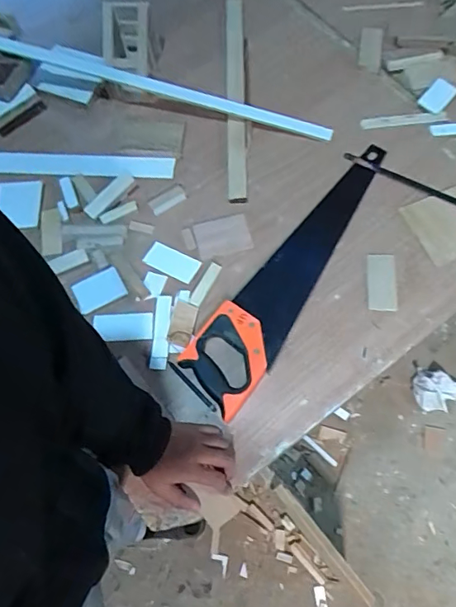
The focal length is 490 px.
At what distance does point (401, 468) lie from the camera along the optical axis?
135.5 cm

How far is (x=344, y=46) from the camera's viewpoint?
105.0cm

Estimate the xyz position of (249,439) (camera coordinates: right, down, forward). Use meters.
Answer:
(0.030, 0.190, 0.679)

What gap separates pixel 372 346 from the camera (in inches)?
28.47

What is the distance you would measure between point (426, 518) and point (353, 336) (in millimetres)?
848

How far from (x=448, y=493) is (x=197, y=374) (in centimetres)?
97.3

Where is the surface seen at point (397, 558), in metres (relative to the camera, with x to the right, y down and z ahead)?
(0.455, 0.685, 1.266)

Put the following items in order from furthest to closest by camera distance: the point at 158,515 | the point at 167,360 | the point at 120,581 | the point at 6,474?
the point at 120,581 → the point at 167,360 → the point at 158,515 → the point at 6,474

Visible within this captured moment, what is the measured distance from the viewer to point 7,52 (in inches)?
37.85

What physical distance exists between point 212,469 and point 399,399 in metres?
0.96

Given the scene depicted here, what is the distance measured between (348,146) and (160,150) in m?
0.34

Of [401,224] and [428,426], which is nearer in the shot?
[401,224]

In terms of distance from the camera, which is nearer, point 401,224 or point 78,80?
point 401,224

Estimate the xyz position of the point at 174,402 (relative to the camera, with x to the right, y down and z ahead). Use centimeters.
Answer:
(-7.7, 14.4, 71.4)

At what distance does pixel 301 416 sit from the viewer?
691mm

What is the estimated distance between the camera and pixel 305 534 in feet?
4.22

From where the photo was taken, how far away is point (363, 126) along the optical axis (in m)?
0.93

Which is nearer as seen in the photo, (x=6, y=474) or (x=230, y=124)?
(x=6, y=474)

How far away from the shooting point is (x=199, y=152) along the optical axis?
36.42 inches

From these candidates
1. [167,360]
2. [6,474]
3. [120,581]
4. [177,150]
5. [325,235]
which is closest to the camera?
[6,474]

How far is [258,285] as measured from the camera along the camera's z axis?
2.558 ft

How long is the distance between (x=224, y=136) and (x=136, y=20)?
0.29 meters

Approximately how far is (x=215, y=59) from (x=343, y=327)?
0.83 metres
